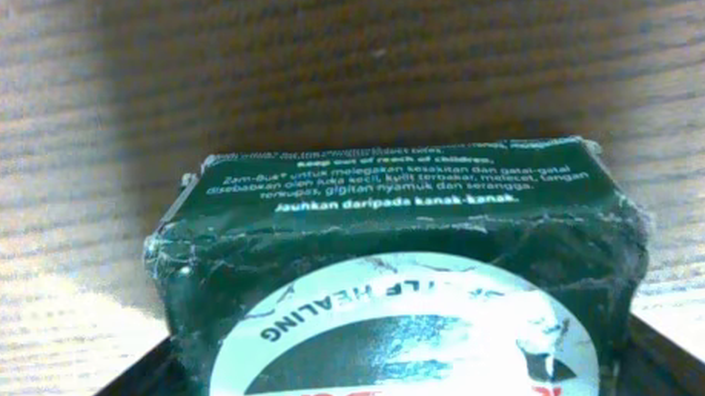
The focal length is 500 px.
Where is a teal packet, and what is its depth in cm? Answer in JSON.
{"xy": [397, 283], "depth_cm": 6.0}
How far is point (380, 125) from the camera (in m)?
0.081
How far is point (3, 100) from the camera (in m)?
0.079
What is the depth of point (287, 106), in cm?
7.9
